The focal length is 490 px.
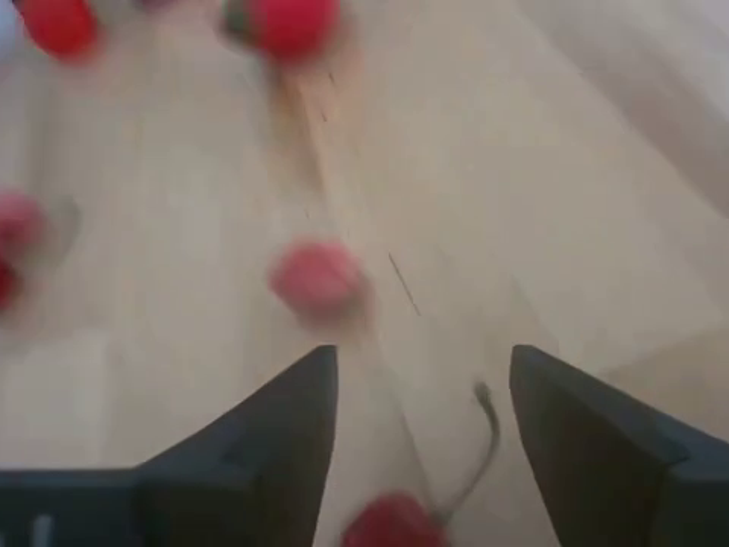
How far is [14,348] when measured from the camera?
0.185 metres

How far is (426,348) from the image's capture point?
14.4 centimetres

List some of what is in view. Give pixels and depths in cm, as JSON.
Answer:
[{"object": "red cherry", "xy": [389, 521], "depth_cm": 12.1}]

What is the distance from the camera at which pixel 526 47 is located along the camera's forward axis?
20.5 centimetres

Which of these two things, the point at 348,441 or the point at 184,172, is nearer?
the point at 348,441

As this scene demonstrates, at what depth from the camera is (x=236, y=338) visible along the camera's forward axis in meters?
0.163

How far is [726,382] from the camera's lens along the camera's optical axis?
0.119 m

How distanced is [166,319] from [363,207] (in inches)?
3.13

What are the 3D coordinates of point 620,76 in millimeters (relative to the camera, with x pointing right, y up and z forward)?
(98, 75, 183)

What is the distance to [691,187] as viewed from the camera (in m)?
0.151

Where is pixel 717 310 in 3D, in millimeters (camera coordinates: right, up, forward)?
(96, -10, 129)

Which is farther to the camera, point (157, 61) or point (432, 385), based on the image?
point (157, 61)

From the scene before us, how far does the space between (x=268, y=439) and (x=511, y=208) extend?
0.124 meters

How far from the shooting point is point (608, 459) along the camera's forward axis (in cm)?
6.8

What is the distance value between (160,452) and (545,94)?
7.21 inches

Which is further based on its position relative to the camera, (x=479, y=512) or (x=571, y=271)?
(x=571, y=271)

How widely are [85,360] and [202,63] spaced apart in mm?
164

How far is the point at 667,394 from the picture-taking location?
0.121 m
